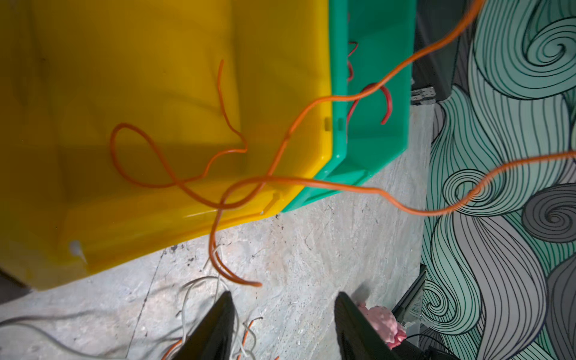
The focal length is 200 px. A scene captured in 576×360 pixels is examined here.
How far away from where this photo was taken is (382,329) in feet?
0.917

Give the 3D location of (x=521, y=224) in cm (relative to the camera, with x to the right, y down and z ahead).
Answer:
(56.1, 8.7, 47.5)

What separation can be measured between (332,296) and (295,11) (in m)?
0.289

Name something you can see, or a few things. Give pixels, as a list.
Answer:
- orange cable (282, 179)

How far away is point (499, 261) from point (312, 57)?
710 mm

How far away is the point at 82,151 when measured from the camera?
9.9cm

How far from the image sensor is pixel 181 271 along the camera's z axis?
140 millimetres

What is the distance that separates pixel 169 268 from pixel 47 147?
0.087 meters

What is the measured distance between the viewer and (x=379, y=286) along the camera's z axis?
1.267ft

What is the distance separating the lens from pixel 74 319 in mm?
106

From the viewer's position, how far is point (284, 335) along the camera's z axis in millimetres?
218

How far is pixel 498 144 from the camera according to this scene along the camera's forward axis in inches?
19.19

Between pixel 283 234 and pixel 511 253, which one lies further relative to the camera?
pixel 511 253

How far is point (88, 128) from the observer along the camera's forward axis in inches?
3.92

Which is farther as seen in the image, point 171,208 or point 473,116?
point 473,116

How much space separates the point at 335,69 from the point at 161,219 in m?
0.108

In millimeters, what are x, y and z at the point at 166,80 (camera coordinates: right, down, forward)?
(-70, -58, 120)

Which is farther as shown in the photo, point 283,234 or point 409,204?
point 409,204
